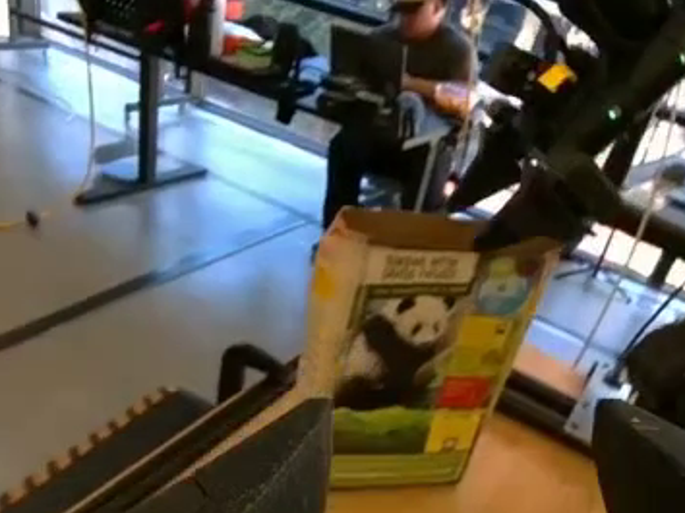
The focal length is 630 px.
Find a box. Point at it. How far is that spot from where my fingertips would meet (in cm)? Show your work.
Where the fingertips would meet: at (460, 422), depth: about 11.0 cm
Box: at (424, 304), depth: about 50.0 cm
Forward = object depth - fingertip depth = 50.0 - 11.0 = 39.0 cm
Right of the fingertips: about 0.8 cm
Down from the fingertips: about -2.5 cm
Straight-line distance = sqrt(forward^2 + right^2 + down^2) = sqrt(39.0^2 + 0.8^2 + (-2.5)^2) = 39.1 cm
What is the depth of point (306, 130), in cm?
409.8
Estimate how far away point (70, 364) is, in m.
1.936
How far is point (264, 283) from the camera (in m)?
2.644
